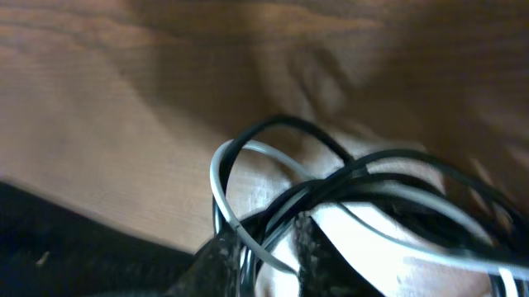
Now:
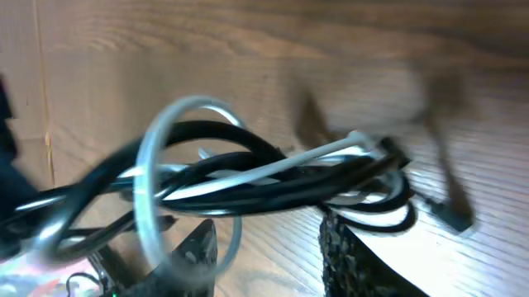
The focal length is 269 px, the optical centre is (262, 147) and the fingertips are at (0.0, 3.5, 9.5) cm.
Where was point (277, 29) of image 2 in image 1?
[122, 15]
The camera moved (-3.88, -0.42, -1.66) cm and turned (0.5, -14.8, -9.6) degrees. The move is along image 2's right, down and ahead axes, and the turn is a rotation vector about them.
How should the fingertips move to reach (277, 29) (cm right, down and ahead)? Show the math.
In image 1: (122, 15)
Lens distortion: small
Without the rotation = (122, 15) rotated by (-0.5, 14.8, 9.6) degrees = (222, 14)
Shift in x = 222 - 277 = -55 px
Pixels from centre = 222 - 262 = -40 px
Depth = (focal length * move right - pixels from centre * move ahead) / shift = (269 * (-3.88) - (-40) * (-1.66)) / (-55) = (-1043.72 - 66.4) / (-55) = -1110.12 / (-55) = 20.2 cm
Right of the camera = (x - centre x) * depth / focal length = (277 - 262) * 20.2 / 269 = 1.1 cm
Down from the camera = (y - centre y) * depth / focal length = (29 - 147) * 20.2 / 269 = -8.9 cm
From the fingertips = (right, down, depth) - fingertips = (1.1, -8.9, 20.2) - (0.0, 3.5, 9.5) = (1.1, -12.4, 10.7) cm
Is that point where the fingertips would close? no
